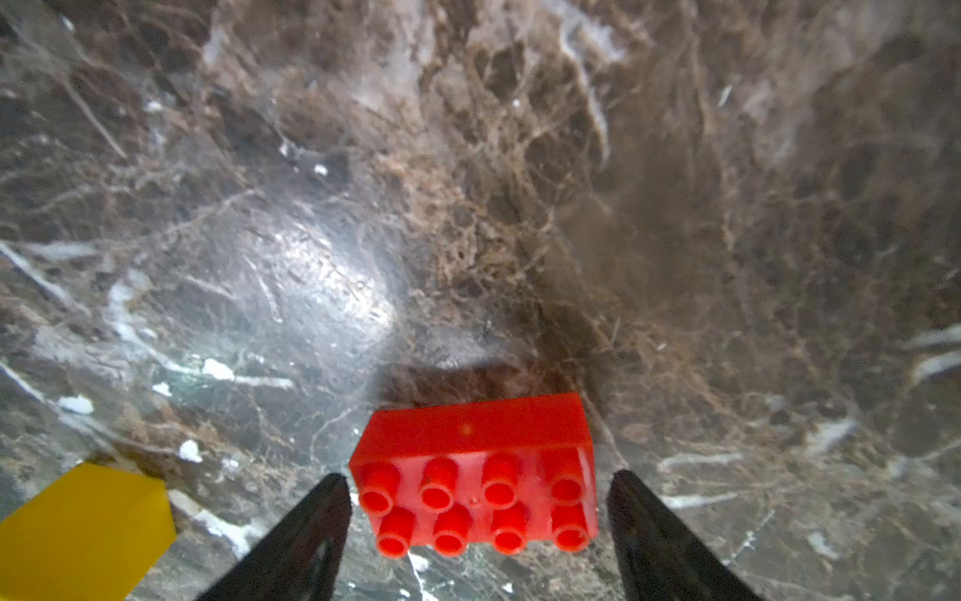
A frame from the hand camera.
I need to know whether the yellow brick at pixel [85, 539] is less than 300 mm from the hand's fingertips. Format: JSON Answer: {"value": true}
